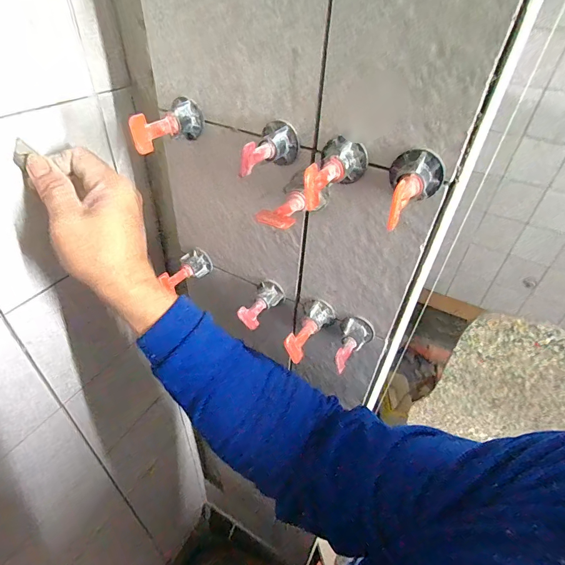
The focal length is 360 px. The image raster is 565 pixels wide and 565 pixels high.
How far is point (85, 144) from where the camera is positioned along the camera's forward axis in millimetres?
323

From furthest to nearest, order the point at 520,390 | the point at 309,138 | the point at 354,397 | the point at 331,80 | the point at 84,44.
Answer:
1. the point at 520,390
2. the point at 354,397
3. the point at 84,44
4. the point at 309,138
5. the point at 331,80

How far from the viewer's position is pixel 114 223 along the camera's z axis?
0.915 ft

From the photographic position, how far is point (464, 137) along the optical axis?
20.3cm

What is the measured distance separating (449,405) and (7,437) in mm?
1280

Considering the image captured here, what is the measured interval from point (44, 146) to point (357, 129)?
25.3cm

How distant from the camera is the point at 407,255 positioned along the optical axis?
0.862 feet

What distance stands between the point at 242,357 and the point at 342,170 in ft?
0.613

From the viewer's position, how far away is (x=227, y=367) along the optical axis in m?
0.321

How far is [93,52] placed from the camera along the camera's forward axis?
0.303 m

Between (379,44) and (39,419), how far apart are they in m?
0.467

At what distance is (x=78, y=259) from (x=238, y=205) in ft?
0.444

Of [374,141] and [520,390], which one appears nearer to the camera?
[374,141]

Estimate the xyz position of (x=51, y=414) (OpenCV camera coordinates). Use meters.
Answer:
(-0.261, 0.149, 0.404)

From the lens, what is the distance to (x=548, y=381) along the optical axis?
1161 millimetres

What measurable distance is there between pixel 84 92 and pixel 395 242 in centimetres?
28.9

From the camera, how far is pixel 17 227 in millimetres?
300

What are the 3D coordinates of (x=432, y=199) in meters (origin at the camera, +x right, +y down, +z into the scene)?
(0.097, -0.053, 0.230)

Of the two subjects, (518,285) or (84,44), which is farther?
(518,285)

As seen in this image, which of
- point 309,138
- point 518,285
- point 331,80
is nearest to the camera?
point 331,80

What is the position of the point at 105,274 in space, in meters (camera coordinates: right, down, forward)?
(-0.138, -0.007, 0.278)

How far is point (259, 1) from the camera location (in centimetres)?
21.7
